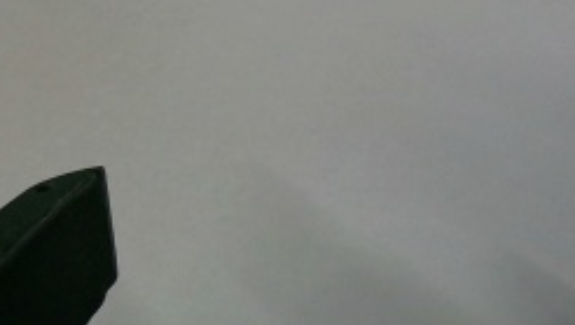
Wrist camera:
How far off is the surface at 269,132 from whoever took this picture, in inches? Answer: 6.3 in
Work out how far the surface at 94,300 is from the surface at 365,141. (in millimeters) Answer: 89 mm
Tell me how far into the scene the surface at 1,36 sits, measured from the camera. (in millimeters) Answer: 230 mm
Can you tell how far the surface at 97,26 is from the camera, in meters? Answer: 0.217 m
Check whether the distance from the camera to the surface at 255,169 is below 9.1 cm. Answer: Nope
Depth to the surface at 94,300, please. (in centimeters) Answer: 8.8 cm
